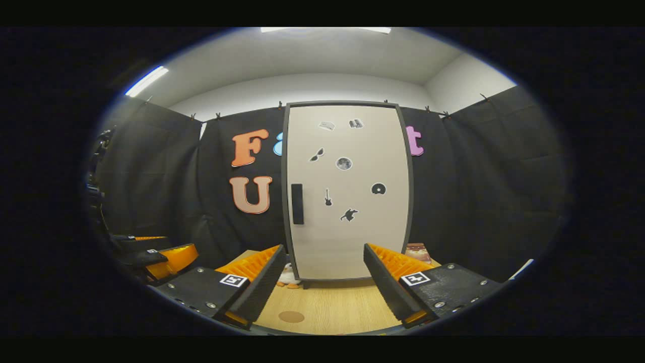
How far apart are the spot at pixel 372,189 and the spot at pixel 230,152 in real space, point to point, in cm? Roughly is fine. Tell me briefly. The estimated distance from the spot at pixel 230,152 to the spot at pixel 372,189 is 99cm.
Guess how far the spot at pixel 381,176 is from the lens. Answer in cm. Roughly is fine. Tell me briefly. The distance from the camera to the spot at pixel 381,176 is 43cm.
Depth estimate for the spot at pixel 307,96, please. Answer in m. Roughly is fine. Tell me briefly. From the viewpoint of this photo, the spot at pixel 307,96 is 1.01m away.
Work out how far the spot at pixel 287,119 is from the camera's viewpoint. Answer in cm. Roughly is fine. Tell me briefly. In this image, the depth of the spot at pixel 287,119 is roughly 45cm.
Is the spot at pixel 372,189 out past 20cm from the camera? yes
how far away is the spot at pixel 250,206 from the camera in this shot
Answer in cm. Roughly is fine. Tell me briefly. From the lens, the spot at pixel 250,206 is about 97cm away.
